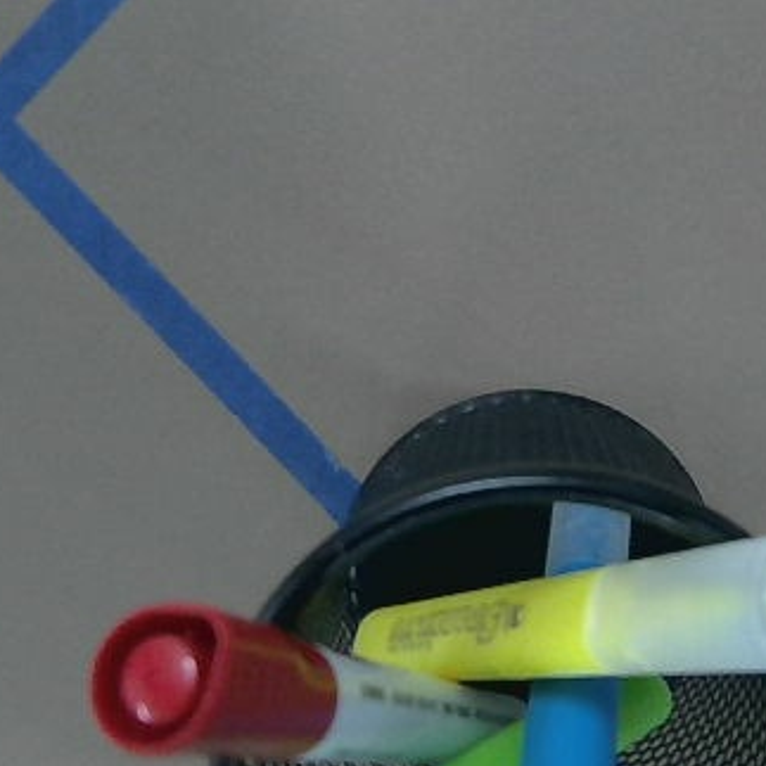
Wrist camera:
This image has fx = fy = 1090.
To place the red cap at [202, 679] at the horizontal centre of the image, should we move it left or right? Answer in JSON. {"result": "right"}
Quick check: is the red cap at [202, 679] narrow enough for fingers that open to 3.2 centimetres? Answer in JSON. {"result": true}
